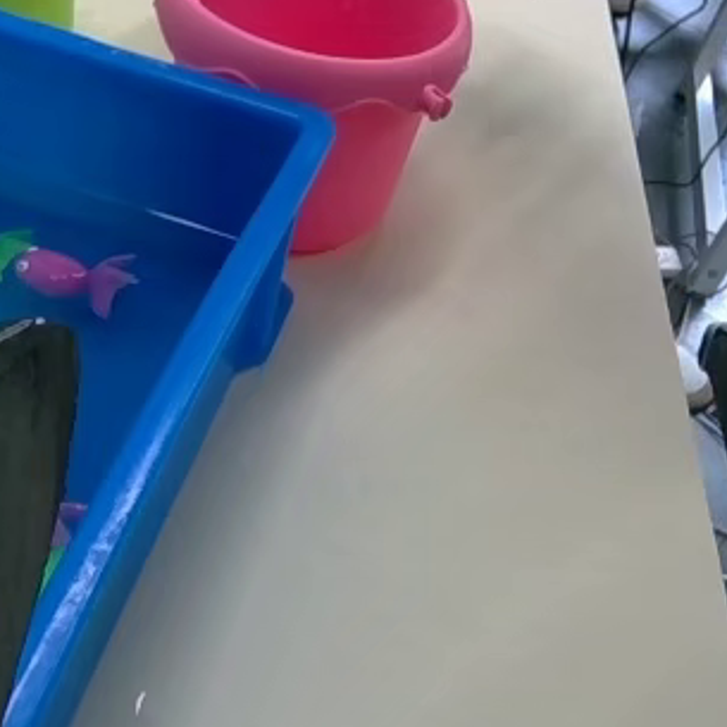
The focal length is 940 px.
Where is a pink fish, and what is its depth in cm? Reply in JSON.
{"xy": [53, 272], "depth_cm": 31.2}
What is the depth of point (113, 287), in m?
0.321
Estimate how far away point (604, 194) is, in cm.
45.8
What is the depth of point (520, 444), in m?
0.339
